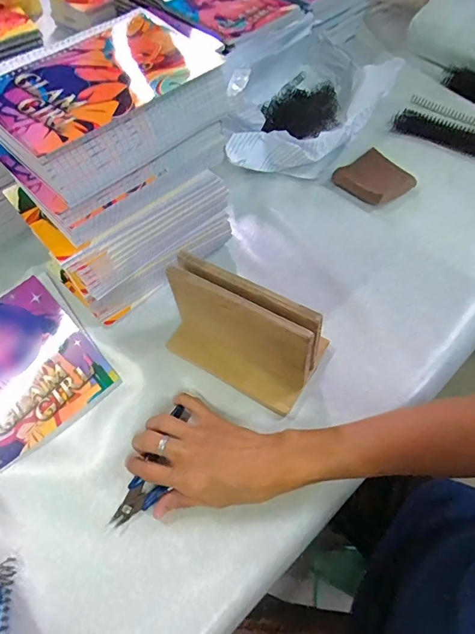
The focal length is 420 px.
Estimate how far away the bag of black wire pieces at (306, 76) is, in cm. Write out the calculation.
Endpoints: (236, 69), (372, 113)
Real span ≈ 21.8 cm
Apparent span = √((372 − 236)² + (113 − 69)²) = 143 px
Distance = focal length × real span / apparent span = 420 × 21.8 / 143 = 64.0 cm
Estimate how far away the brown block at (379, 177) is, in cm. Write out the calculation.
Endpoints: (331, 177), (416, 184)
Real span ≈ 12.2 cm
Apparent span = √((416 − 331)² + (184 − 177)²) = 85 px
Distance = focal length × real span / apparent span = 420 × 12.2 / 85 = 60.3 cm
